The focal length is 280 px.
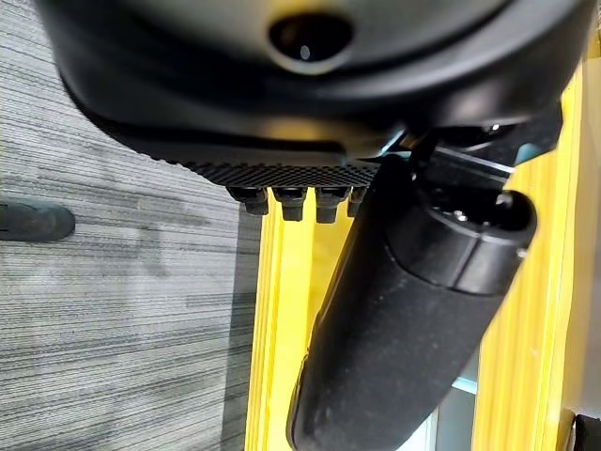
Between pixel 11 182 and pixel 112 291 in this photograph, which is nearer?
pixel 11 182

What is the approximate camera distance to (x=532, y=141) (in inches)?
2.29

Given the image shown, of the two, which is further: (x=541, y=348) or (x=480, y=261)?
(x=541, y=348)

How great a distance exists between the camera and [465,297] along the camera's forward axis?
0.218 feet

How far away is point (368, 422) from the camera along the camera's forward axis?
0.088m

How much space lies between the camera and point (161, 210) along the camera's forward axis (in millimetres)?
557

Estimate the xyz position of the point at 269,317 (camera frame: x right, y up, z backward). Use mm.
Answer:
(-87, -152, -534)

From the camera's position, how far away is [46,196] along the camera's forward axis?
1.482ft

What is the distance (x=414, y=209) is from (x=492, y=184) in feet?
0.057

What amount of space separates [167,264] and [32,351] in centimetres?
23.9

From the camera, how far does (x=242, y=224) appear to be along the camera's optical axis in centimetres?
66.9

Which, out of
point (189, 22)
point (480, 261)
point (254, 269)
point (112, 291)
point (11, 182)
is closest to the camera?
point (189, 22)

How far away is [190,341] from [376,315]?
25.32 inches

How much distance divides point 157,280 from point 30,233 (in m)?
0.203

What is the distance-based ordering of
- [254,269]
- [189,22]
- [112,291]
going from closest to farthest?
[189,22] < [112,291] < [254,269]

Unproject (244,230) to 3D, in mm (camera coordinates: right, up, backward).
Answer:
(-167, 13, -673)

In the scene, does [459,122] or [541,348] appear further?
[541,348]

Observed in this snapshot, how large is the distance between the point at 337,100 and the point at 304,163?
2.2 centimetres

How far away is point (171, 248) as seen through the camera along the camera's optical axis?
22.55 inches

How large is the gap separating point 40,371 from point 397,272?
0.648 meters

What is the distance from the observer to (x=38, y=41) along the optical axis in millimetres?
433

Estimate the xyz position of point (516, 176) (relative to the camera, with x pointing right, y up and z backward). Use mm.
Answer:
(139, 41, -196)

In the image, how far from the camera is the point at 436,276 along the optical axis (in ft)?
0.214
